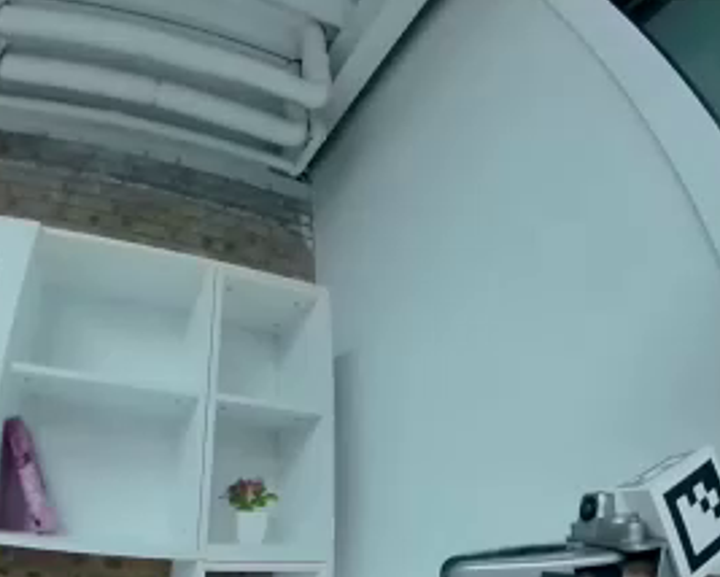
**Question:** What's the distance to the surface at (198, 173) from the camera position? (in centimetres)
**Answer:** 149.4

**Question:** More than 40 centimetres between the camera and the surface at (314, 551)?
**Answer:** Yes

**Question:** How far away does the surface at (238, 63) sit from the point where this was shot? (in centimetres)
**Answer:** 117.9

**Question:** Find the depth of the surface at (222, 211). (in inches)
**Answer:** 57.6

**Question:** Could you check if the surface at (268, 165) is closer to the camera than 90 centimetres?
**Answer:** No

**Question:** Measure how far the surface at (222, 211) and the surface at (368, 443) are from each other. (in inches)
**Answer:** 37.7

